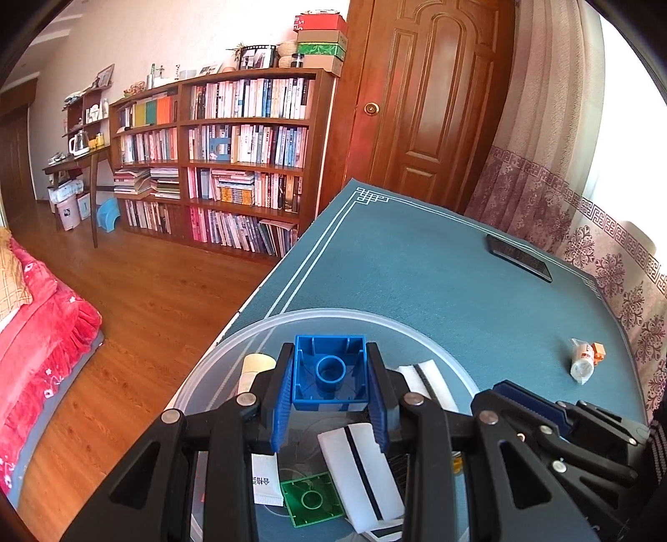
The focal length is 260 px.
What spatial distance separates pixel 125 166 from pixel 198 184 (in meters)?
0.725

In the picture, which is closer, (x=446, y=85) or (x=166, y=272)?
(x=446, y=85)

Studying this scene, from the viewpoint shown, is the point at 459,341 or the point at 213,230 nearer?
the point at 459,341

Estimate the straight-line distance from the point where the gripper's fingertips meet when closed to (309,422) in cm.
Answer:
7.6

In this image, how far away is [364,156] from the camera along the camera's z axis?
46.86 inches

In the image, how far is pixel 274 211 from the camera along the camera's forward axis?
1.311 metres

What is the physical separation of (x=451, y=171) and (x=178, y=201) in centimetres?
159.7

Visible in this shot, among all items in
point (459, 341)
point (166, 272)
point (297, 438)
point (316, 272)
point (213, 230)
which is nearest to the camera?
point (297, 438)

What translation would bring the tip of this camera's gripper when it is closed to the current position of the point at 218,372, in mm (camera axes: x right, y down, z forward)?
(-78, 27, 32)

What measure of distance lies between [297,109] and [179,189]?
0.862 m

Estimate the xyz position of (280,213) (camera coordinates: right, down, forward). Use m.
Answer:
(-0.256, -0.382, 1.308)

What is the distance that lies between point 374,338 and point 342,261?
0.142 m

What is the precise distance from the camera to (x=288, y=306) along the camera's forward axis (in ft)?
0.846

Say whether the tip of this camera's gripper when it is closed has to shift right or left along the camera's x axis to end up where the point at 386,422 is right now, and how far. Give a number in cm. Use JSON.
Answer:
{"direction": "right", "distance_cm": 1.8}

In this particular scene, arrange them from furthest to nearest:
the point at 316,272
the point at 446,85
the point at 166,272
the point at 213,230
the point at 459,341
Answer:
the point at 213,230 → the point at 166,272 → the point at 446,85 → the point at 316,272 → the point at 459,341

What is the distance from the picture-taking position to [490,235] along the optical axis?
450 millimetres

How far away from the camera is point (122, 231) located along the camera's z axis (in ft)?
5.099

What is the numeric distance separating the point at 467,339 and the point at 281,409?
24.1 centimetres

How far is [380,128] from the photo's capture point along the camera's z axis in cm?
108.1

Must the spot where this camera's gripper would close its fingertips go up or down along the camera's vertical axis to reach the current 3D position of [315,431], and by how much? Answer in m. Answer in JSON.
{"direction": "down", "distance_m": 0.070}

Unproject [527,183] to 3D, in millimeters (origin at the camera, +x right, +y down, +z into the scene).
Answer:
(669, -340, 613)

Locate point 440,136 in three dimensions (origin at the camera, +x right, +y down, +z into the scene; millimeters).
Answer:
(560, -743, 1034)

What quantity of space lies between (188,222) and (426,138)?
1.491 metres

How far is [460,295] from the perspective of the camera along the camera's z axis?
30.5 cm

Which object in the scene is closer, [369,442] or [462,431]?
[462,431]

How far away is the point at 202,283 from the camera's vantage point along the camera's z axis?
49.34 inches

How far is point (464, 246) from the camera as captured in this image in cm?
41.1
